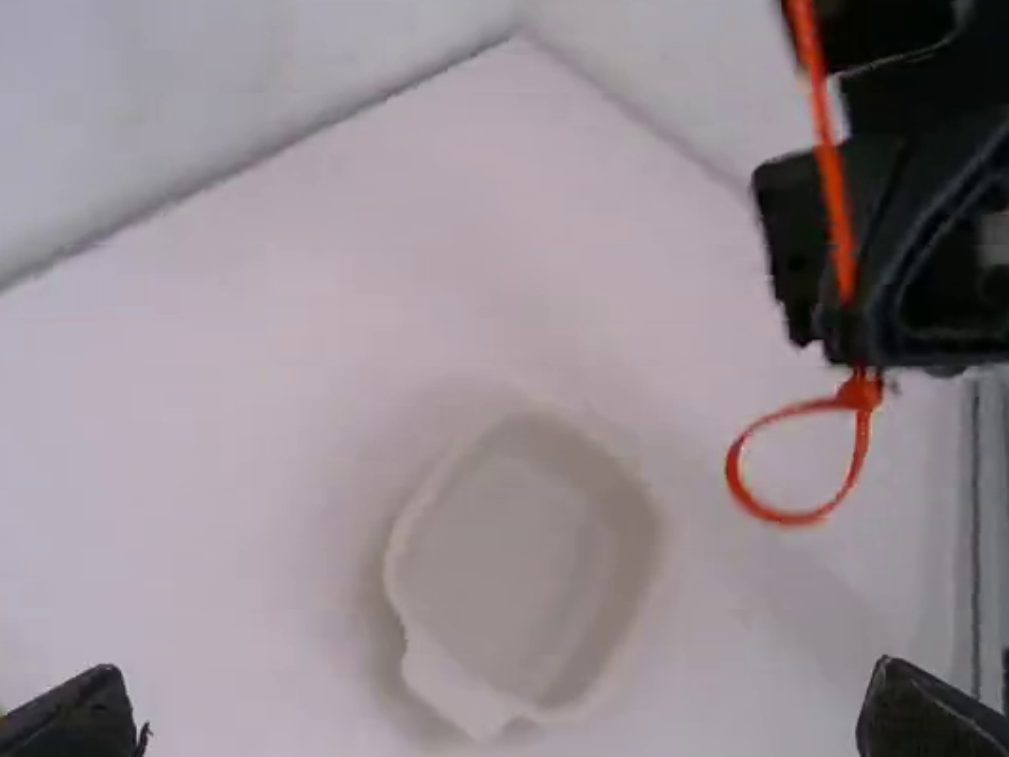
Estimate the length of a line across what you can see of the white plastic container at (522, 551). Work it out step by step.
True span ≈ 14.5 cm
Edges: (409, 507), (619, 647)
Apparent span = √((619 − 409)² + (647 − 507)²) = 252 px
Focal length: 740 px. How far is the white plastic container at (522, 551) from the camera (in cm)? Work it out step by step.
Distance = focal length × true span / apparent span = 740 × 14.5 / 252 = 42.6 cm
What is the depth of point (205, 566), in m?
0.378
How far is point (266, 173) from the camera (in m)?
0.572
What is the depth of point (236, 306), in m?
0.485
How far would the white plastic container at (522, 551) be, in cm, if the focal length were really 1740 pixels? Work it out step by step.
Distance = focal length × true span / apparent span = 1740 × 14.5 / 252 = 100.1 cm
